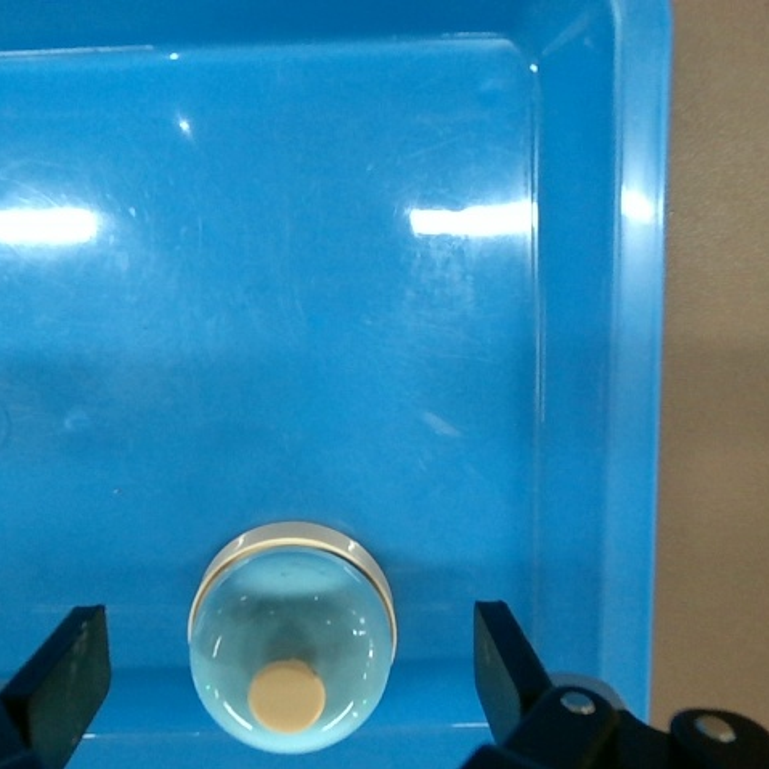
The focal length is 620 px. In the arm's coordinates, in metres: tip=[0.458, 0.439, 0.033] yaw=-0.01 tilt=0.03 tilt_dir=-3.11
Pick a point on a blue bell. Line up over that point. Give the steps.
Blue bell: at (291, 638)
Spot straight below the gripper: (292, 602)
Gap right in the image ≈ 0.000 m
Gap up in the image ≈ -0.008 m
Image right, in the arm's axes = (cos(yaw), sin(yaw)) = (cos(-0.01), sin(-0.01)) = (1.000, -0.010)
Image up, in the arm's axes = (-sin(yaw), cos(yaw)) = (0.010, 1.000)
Move = gap right · image right + gap up · image up = 0.000 · (1.000, -0.010) + (-0.008) · (0.010, 1.000) = (0.000, -0.008) m
Target = tip + move = (0.458, 0.439) + (0.000, -0.008) = (0.458, 0.431) m
Length of the move = √(0.000² + (-0.008)²) = 0.008 m
Lined up before the move (within 0.02 m)? 0.008 < 0.02, so yes
